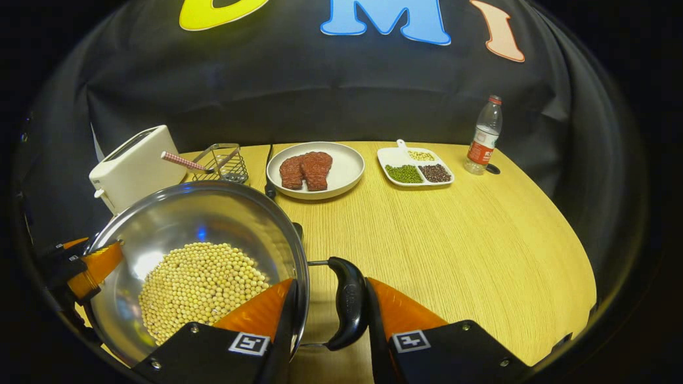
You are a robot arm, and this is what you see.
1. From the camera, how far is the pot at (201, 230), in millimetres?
220 mm
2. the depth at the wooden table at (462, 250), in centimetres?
29.1 cm
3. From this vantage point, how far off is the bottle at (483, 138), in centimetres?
40.9 cm
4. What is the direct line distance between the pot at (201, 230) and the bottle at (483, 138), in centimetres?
58.6 cm
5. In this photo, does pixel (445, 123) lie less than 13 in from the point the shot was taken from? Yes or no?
no
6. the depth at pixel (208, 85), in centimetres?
44.6 cm
